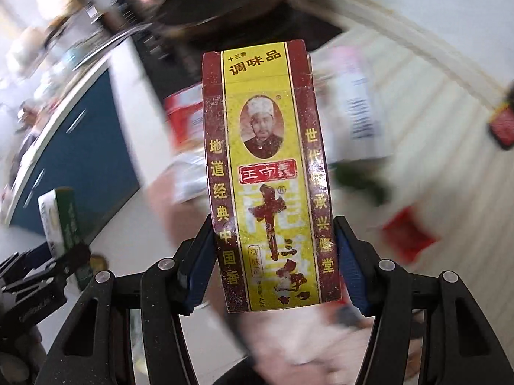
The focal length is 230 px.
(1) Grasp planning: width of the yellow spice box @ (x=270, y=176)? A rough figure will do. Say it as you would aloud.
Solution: Five centimetres.
